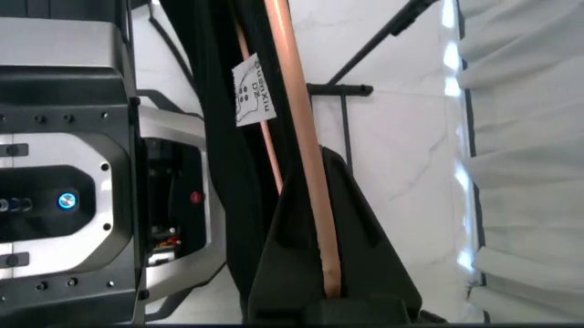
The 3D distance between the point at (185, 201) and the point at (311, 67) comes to seventy-two centimetres.
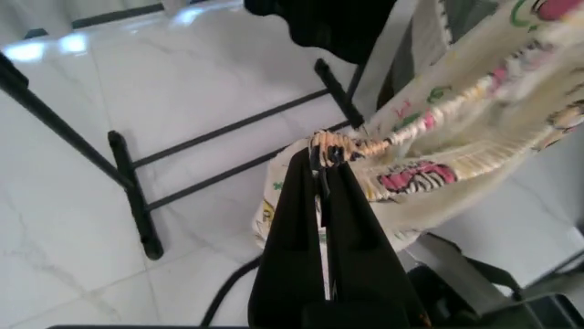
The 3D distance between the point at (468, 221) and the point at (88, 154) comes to one hundred one centimetres.
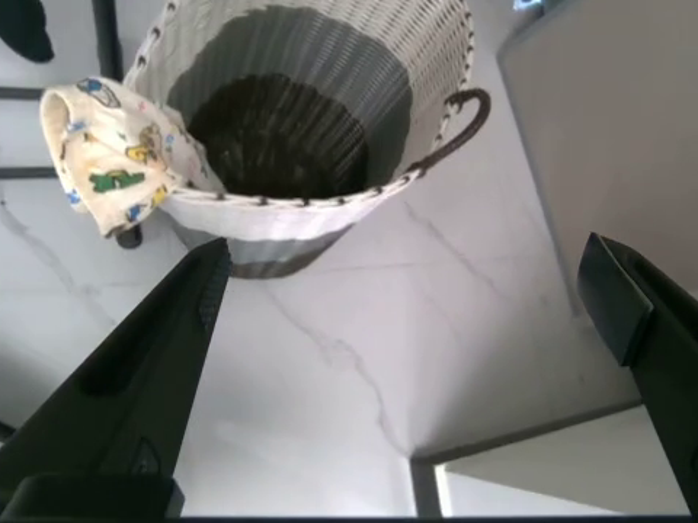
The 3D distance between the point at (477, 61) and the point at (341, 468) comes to one hundred ten centimetres.
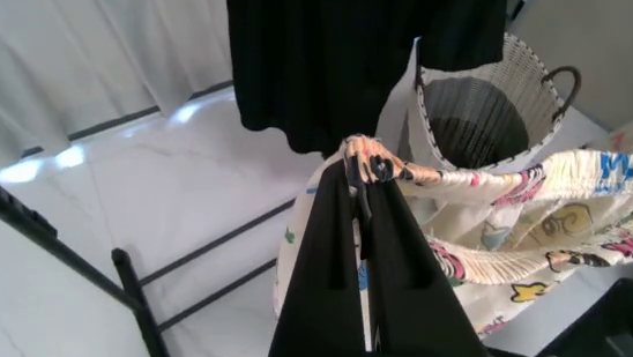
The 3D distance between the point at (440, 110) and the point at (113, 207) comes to one hundred eight centimetres.
